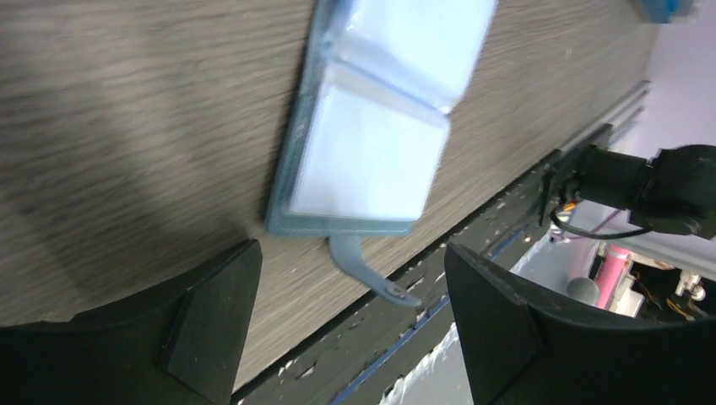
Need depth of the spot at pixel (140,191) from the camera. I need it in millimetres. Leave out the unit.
114
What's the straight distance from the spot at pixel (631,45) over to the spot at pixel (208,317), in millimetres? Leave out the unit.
575
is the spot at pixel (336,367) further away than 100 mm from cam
Yep.
